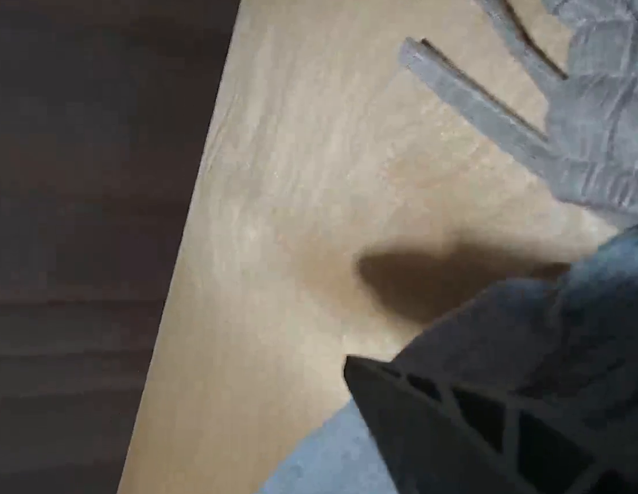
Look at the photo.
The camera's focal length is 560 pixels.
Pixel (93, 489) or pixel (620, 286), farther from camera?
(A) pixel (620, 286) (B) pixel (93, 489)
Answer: (B)
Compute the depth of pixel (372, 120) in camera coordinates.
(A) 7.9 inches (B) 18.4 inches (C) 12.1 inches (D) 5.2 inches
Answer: (A)
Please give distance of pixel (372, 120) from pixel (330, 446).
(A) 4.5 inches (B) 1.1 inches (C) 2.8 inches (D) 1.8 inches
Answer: (A)
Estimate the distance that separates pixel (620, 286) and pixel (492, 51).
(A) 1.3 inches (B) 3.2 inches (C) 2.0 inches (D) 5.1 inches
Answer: (B)
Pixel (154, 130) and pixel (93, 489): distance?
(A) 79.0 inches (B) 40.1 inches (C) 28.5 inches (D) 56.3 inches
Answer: (C)
